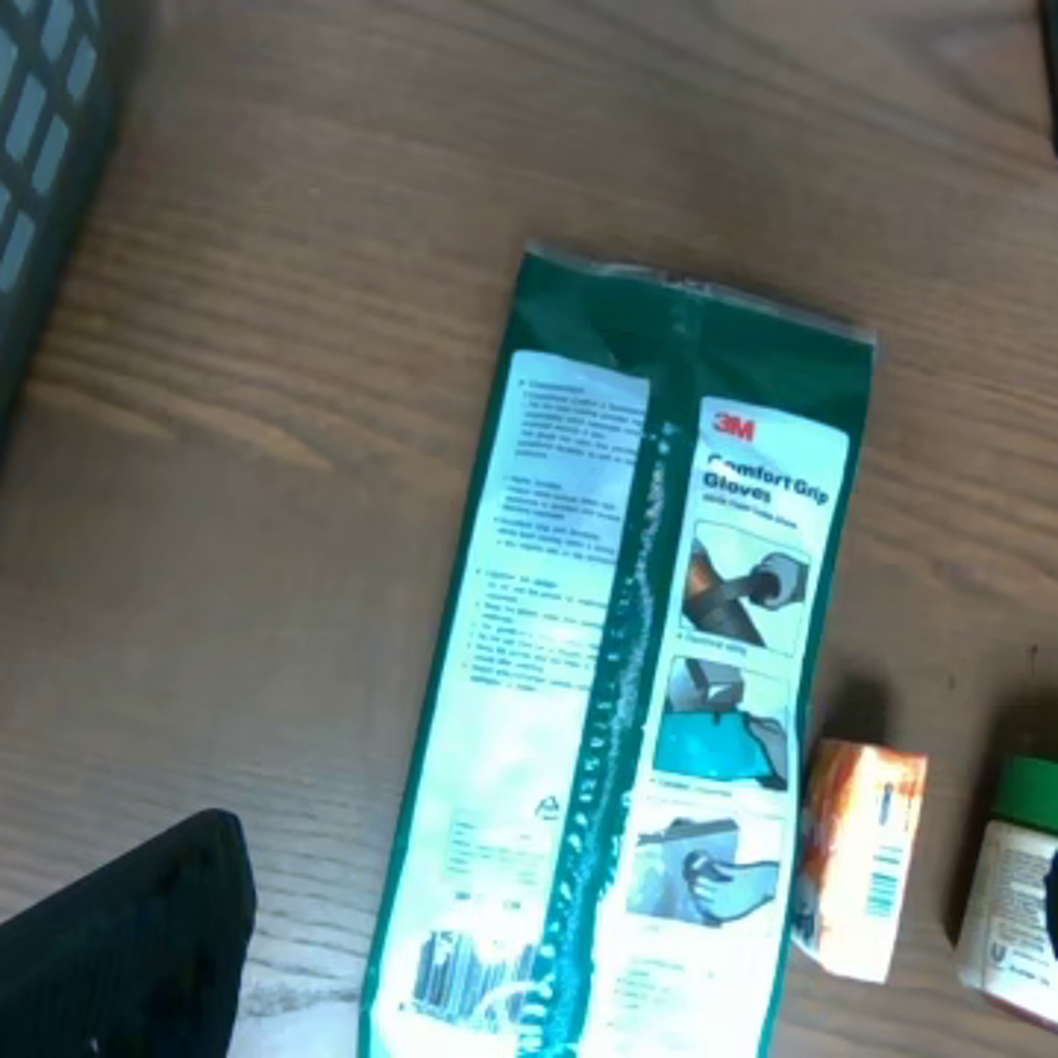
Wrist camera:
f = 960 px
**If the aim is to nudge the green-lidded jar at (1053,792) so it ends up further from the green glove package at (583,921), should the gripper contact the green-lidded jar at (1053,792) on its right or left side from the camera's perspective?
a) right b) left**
b

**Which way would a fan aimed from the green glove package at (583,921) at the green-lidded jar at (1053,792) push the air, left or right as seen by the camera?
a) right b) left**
a

